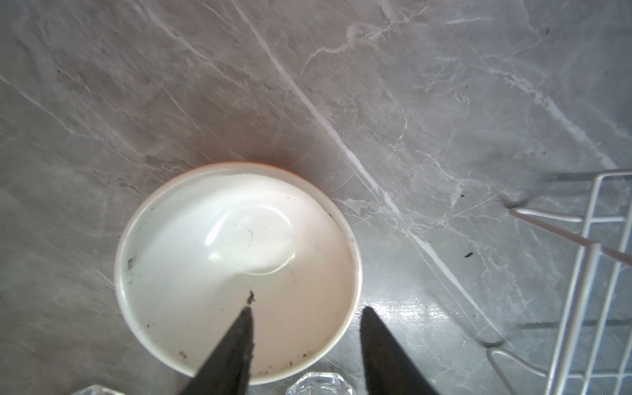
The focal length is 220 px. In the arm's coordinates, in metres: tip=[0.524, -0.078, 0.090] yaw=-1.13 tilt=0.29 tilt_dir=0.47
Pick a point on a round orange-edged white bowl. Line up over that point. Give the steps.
Round orange-edged white bowl: at (235, 219)
Spot straight below the gripper: (306, 260)
Gap right in the image ≈ -0.046 m
Gap up in the image ≈ 0.026 m
Image right, in the arm's axes = (cos(yaw), sin(yaw)) = (cos(-1.13), sin(-1.13)) = (0.427, -0.904)
Image up, in the arm's axes = (-sin(yaw), cos(yaw)) = (0.904, 0.427)
Move = gap right · image right + gap up · image up = -0.046 · (0.427, -0.904) + 0.026 · (0.904, 0.427) = (0.004, 0.053) m
Goal = tip + move = (0.524, -0.078) + (0.004, 0.053) = (0.528, -0.025) m
Distance to move = √(0.004² + 0.053²) = 0.053 m
Lined up before moving (within 0.02 m)? 0.053 ≥ 0.02, so no
